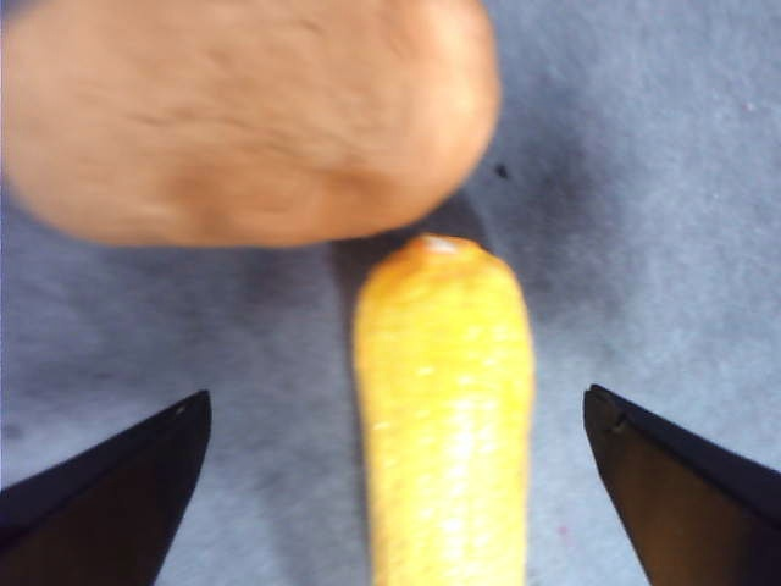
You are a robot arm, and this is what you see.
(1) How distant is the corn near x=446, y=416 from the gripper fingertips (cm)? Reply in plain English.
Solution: The distance from the fingertips to the corn near x=446, y=416 is 1.5 centimeters.
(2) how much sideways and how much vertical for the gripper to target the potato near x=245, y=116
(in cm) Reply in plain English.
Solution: In the plane perpendicular to the gripper's axis, the tool must move to align with the potato near x=245, y=116 by 2.5 centimeters left and 6.7 centimeters up.
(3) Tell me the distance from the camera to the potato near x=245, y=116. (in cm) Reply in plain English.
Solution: The scene depth at the potato near x=245, y=116 is 9.2 centimeters.
